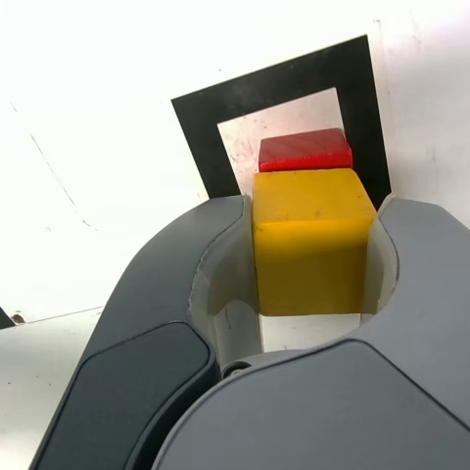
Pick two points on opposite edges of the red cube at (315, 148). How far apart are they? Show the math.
Actual size ≈ 3.9 cm
Edge pixels: (260, 152), (350, 147)
Size in the image = √((350 − 260)² + (152 − 147)²) = 90 px
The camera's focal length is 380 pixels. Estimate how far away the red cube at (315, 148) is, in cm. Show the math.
Distance = focal length × actual size ÷ size in the image = 380 × 3.9 ÷ 90 = 16.5 cm
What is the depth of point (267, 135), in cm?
19.7
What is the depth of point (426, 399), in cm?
5.4
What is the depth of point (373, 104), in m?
0.187
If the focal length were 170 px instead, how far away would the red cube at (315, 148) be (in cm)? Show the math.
Distance = focal length × actual size ÷ size in the image = 170 × 3.9 ÷ 90 = 7.4 cm
